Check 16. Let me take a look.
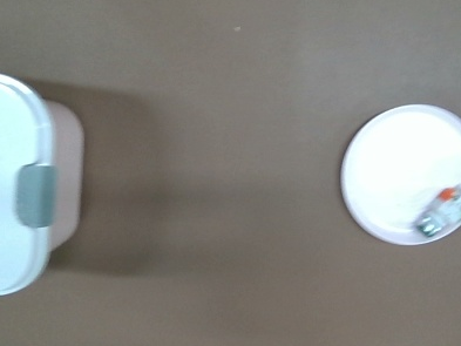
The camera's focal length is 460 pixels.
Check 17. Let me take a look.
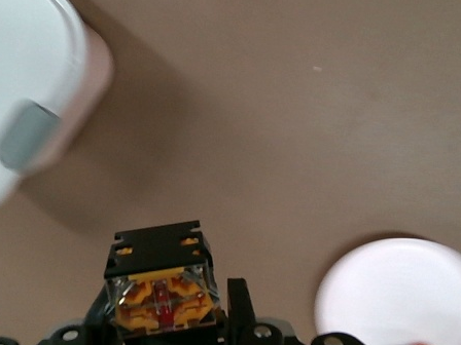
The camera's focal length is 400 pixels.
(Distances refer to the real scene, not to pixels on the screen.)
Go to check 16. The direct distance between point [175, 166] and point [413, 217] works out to 33 cm.
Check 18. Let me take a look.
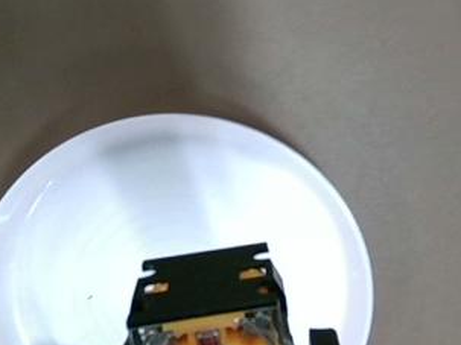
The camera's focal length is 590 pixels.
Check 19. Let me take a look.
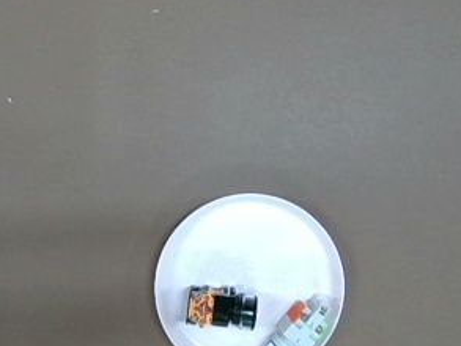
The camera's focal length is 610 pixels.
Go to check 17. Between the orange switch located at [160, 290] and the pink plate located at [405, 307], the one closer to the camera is the orange switch.
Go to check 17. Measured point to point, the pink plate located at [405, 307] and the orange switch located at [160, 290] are 44 cm apart.
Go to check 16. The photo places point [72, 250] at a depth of 67 cm.
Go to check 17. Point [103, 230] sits 52 cm from the camera.
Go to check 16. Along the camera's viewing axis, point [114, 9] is 63 cm out.
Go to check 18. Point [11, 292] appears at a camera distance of 28 cm.
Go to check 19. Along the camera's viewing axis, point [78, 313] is 60 cm out.
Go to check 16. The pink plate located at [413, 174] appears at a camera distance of 59 cm.
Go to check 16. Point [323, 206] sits 61 cm from the camera.
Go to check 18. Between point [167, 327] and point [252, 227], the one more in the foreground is point [167, 327].
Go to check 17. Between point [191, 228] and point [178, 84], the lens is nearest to point [191, 228].
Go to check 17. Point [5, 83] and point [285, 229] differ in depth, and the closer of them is point [5, 83].
